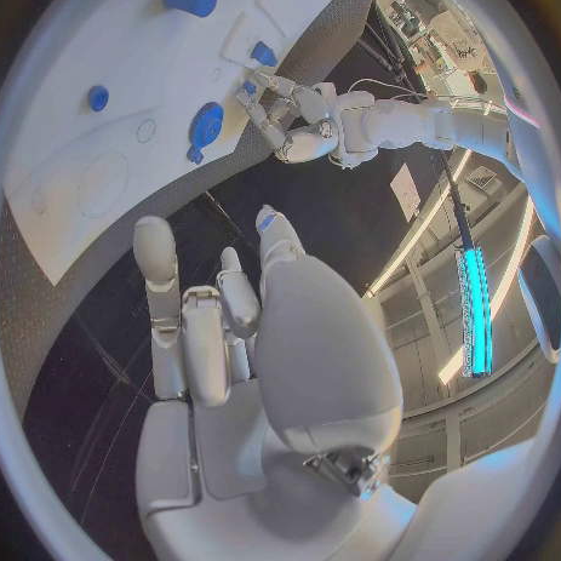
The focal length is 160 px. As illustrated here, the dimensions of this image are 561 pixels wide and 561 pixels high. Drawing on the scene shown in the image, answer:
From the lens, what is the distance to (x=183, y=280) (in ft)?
2.25

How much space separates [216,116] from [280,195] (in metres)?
0.78

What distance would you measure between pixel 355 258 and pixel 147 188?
1.13 meters

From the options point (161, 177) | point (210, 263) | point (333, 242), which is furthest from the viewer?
point (333, 242)

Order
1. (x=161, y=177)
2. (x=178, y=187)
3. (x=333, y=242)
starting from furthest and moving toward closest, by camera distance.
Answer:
(x=333, y=242), (x=178, y=187), (x=161, y=177)

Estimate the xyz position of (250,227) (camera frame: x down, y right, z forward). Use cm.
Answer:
(-26.5, -18.8, 98.5)

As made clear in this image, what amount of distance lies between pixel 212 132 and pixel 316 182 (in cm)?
80.9

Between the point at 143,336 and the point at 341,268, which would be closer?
the point at 143,336

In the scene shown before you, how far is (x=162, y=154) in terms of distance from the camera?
6.16 inches

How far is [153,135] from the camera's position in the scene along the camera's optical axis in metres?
0.12

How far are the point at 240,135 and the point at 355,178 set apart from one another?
82.6 centimetres

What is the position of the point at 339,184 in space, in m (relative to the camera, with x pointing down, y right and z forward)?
(-0.461, 0.358, 0.887)

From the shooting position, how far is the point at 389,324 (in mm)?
2694

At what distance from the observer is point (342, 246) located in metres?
1.02

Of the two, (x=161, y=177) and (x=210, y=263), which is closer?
(x=161, y=177)

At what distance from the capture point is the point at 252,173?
2.886ft

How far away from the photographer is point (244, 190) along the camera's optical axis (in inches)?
35.94

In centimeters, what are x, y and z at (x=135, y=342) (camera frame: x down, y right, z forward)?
(20.3, -59.0, 49.2)

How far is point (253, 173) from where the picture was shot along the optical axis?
34.61 inches

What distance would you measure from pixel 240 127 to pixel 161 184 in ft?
0.67

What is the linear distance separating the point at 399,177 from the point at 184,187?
124.4 cm

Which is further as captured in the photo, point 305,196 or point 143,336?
point 305,196

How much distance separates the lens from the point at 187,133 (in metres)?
0.17
